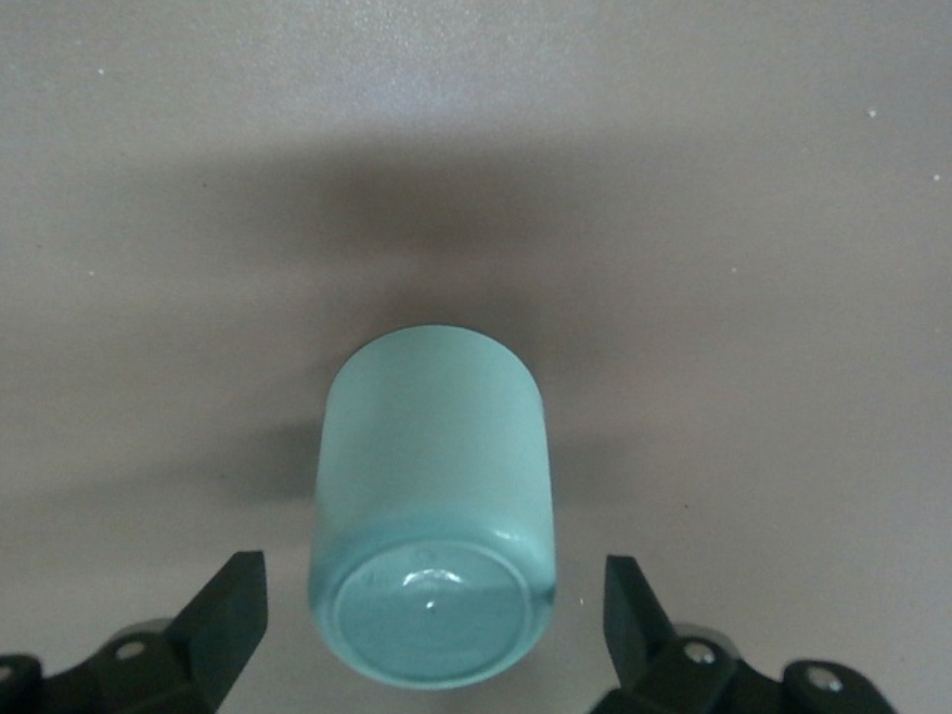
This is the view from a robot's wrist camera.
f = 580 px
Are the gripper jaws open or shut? Open
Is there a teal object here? Yes, there is a teal cup-like object.
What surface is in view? It is a plain, smooth greyish-brown surface with a few tiny specks.
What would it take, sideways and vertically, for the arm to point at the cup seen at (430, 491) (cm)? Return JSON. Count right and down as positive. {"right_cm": 0.0, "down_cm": -3.5}
